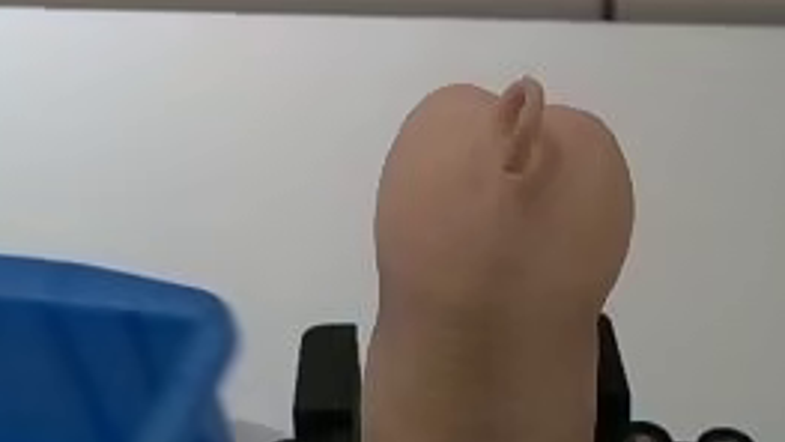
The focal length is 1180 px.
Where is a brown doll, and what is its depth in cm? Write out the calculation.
Location: (502, 213)
Endpoints: (375, 337), (595, 355)
Size in pixels = √((595 − 375)² + (355 − 337)²) = 221 px
Actual size ≈ 2.7 cm
Distance = focal length × actual size ÷ size in pixels = 1180 × 2.7 ÷ 221 = 14.4 cm
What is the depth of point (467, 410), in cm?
13.7
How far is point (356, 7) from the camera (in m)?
0.52
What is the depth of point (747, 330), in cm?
36.0
